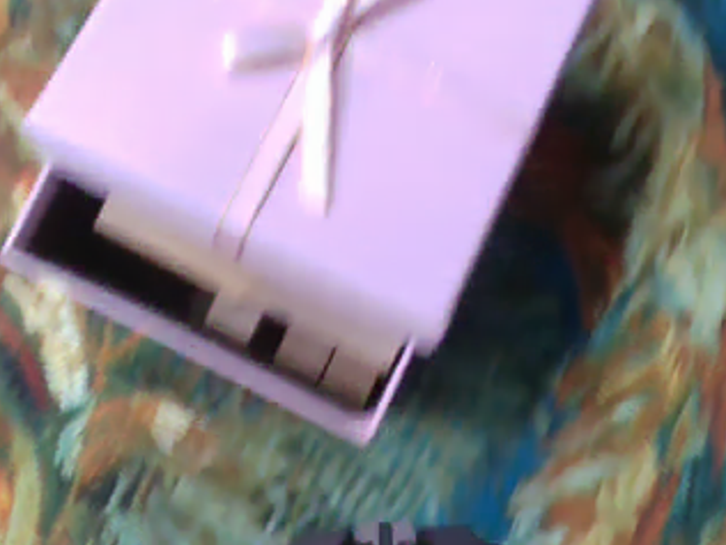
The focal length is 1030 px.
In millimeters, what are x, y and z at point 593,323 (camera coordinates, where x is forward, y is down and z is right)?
(422, 21, 95)

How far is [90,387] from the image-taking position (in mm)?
429

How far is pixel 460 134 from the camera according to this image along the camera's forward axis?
13.32 inches

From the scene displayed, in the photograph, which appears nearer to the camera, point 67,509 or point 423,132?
point 423,132

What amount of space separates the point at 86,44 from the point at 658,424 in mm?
264

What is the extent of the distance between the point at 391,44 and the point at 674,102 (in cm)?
14.2

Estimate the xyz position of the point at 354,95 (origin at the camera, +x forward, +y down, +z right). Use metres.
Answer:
(0.337, -0.058, -0.003)

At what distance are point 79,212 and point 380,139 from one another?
0.12 metres

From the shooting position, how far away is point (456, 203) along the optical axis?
1.101 feet

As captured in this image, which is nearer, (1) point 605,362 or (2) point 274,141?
(2) point 274,141

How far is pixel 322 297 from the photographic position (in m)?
0.35

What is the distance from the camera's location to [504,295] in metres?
0.42

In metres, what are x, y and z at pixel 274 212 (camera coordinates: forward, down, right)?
(0.333, -0.019, -0.028)

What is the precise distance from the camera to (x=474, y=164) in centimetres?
33.8

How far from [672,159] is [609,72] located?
0.04 m

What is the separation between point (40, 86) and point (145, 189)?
123 mm

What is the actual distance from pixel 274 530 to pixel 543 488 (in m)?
0.11

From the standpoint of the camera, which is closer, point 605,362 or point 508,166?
point 508,166

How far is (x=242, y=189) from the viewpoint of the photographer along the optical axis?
13.07 inches

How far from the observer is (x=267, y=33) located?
1.106 feet

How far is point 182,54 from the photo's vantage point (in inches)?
13.14
